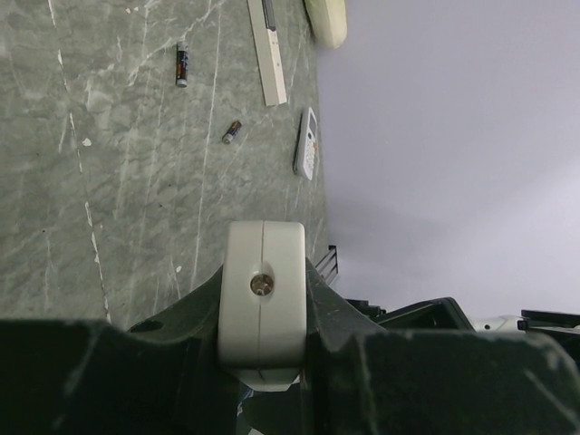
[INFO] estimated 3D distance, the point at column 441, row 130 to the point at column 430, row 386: 79 centimeters
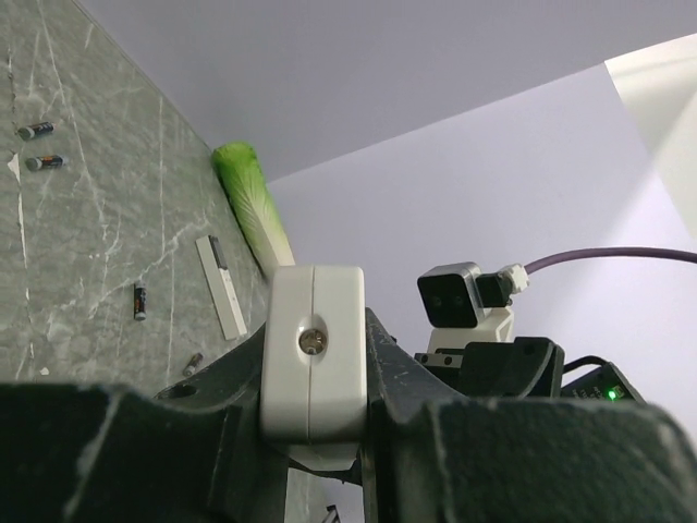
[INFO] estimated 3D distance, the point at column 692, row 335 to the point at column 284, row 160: 90 centimeters
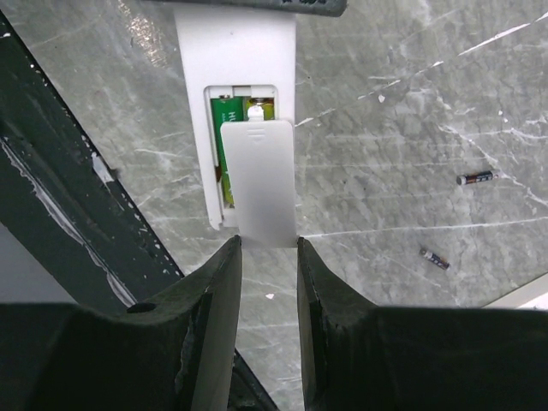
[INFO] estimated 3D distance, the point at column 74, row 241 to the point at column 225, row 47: 31 centimeters
